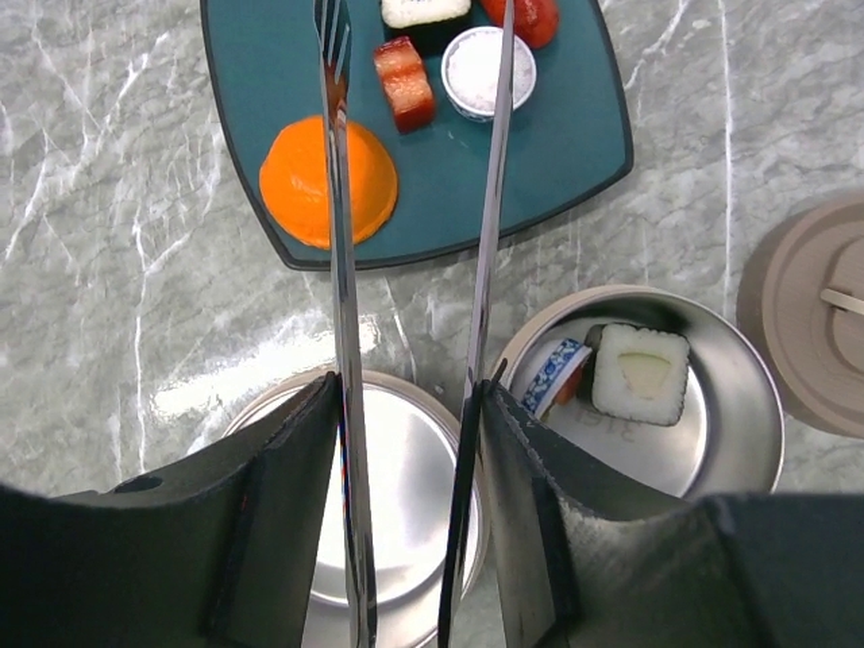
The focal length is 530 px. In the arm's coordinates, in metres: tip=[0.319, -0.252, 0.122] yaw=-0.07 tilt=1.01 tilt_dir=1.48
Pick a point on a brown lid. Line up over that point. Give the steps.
Brown lid: at (802, 282)
Going straight down, the gripper lands at: (412, 391)
Offset right in the picture: about 0.183 m
Offset up in the picture: about 0.052 m
Picture right, in the arm's axes = (cos(yaw), sin(yaw)) = (cos(-0.07), sin(-0.07)) = (0.998, -0.070)
Picture up, in the arm's axes = (-sin(yaw), cos(yaw)) = (0.070, 0.998)
Move = offset right * picture right + offset up * picture up = 0.183 * (0.998, -0.070) + 0.052 * (0.070, 0.998) = (0.186, 0.039) m
Target = tip + move = (0.319, -0.252) + (0.186, 0.039) = (0.505, -0.213) m
Length of the move = sqrt(0.186^2 + 0.039^2) = 0.190 m
Already lined up (within 0.02 m)? 0.190 >= 0.02, so no
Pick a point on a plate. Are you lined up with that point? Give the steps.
Plate: at (571, 141)
Going straight down, the gripper lands at: (412, 391)
Offset right in the picture: about 0.074 m
Offset up in the picture: about 0.118 m
Picture right, in the arm's axes = (cos(yaw), sin(yaw)) = (cos(-0.07), sin(-0.07)) = (0.998, -0.070)
Picture up, in the arm's axes = (-sin(yaw), cos(yaw)) = (0.070, 0.998)
Move = offset right * picture right + offset up * picture up = 0.074 * (0.998, -0.070) + 0.118 * (0.070, 0.998) = (0.082, 0.113) m
Target = tip + move = (0.319, -0.252) + (0.082, 0.113) = (0.401, -0.139) m
Length of the move = sqrt(0.082^2 + 0.113^2) = 0.140 m
Lined up (within 0.02 m)? 0.140 >= 0.02, so no
